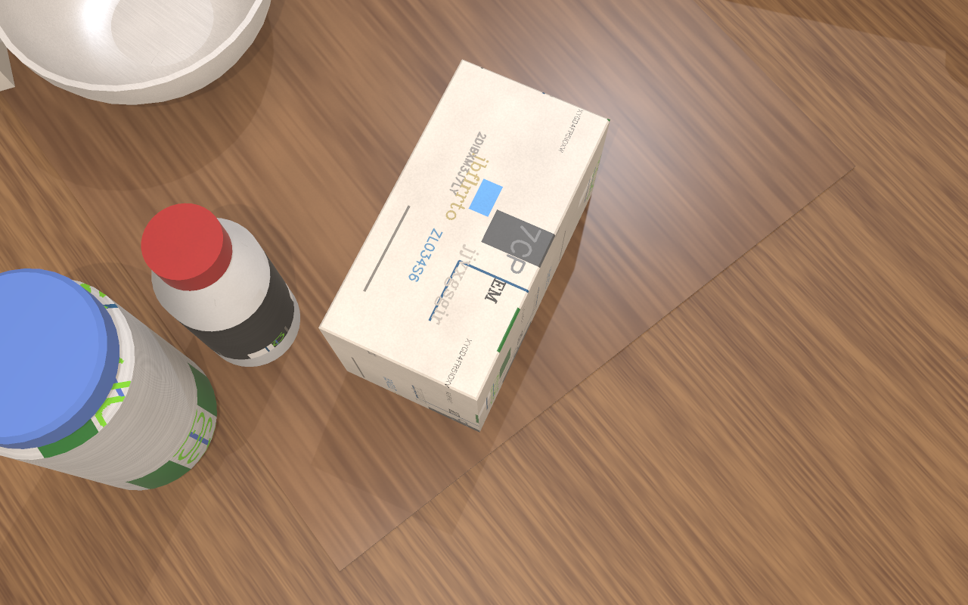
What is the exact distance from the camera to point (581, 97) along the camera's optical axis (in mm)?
482

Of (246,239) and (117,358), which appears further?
(246,239)

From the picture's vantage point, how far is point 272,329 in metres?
0.413

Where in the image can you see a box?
[466, 244]

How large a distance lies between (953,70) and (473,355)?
1.006 feet

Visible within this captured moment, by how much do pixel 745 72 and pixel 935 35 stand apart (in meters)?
0.103

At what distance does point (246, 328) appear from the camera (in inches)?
15.40

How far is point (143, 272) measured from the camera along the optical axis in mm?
457

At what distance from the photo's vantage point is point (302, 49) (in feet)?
1.614

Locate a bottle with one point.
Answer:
(220, 284)

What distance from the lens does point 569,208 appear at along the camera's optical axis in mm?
386

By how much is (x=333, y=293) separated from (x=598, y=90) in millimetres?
169

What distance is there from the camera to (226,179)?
18.54 inches

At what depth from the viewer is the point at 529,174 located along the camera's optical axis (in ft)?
1.267

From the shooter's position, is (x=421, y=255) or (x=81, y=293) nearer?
(x=81, y=293)

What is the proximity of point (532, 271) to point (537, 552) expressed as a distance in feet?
0.428

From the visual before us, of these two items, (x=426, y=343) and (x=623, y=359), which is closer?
(x=426, y=343)

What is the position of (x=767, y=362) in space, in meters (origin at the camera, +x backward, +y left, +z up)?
(-0.443, -0.132, -0.028)

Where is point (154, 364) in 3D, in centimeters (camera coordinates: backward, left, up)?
(-35.3, 12.2, -2.3)
